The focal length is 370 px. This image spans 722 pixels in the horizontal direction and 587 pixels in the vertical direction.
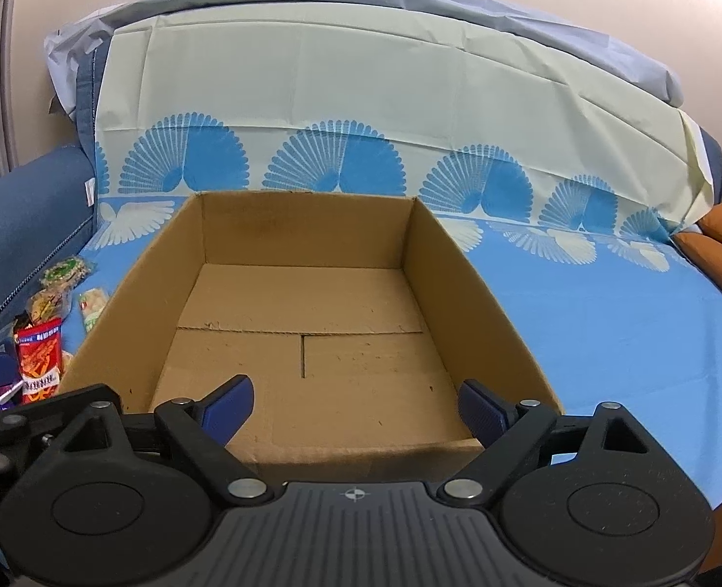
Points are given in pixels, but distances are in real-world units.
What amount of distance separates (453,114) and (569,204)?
0.350 m

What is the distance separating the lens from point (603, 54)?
0.629m

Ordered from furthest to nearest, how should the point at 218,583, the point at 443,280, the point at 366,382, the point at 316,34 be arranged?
the point at 316,34 → the point at 443,280 → the point at 366,382 → the point at 218,583

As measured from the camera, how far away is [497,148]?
671mm

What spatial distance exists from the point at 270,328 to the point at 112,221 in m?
0.480

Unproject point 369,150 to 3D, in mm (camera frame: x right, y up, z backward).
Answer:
(16, 266, -646)

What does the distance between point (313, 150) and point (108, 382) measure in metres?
0.554

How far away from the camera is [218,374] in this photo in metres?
0.303

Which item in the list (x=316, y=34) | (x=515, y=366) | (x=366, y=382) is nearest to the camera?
(x=515, y=366)

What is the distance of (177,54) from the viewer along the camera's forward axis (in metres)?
0.514

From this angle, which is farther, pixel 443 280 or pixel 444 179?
pixel 444 179

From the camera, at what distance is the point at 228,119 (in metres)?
0.580

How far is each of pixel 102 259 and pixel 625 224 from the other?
1.160m

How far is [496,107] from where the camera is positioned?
2.089 ft

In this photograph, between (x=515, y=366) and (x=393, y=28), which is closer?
(x=515, y=366)

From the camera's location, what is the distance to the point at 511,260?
58.4cm

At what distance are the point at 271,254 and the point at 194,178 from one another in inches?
11.91

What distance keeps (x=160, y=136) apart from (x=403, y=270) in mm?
513

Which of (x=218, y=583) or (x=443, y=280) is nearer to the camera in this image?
(x=218, y=583)

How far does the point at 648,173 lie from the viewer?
72.6cm

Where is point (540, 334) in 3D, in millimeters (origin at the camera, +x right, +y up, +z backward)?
(228, -52, -423)

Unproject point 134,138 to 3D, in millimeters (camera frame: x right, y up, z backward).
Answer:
(-428, 295, -552)

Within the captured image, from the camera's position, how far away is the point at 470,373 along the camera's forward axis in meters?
0.281
